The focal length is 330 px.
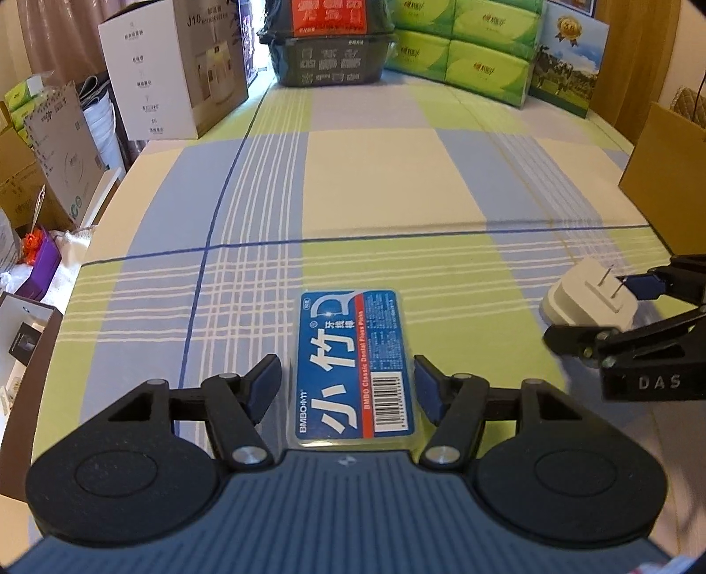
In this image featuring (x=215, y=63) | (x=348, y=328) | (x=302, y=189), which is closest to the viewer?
(x=348, y=328)

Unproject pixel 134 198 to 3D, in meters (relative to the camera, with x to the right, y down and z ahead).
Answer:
(-0.213, -0.082, 0.274)

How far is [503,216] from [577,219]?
0.293 feet

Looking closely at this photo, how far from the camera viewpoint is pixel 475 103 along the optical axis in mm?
415

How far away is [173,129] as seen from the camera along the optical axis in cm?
33.1

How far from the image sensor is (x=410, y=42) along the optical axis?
43.9cm

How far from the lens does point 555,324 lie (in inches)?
6.92

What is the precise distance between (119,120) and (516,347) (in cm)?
153.1

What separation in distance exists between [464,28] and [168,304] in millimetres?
532

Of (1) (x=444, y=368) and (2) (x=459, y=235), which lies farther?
(2) (x=459, y=235)

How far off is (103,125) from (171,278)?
122.1 centimetres

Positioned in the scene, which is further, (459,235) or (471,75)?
(471,75)

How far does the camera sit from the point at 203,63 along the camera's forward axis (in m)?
0.292

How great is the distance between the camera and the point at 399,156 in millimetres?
308

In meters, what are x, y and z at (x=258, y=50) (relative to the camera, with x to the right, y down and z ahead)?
(-0.149, -0.390, 0.445)

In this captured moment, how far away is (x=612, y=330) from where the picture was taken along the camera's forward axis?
5.07 inches

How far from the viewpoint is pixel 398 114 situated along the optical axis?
374mm

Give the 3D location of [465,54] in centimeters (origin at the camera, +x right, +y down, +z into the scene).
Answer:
(18.6, -35.4, 40.3)

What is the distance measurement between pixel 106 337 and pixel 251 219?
0.472ft

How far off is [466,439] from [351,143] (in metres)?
0.316

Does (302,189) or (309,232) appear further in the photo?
(302,189)

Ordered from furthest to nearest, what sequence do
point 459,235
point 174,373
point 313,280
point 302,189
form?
point 302,189 > point 459,235 > point 313,280 > point 174,373

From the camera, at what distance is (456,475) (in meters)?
0.054
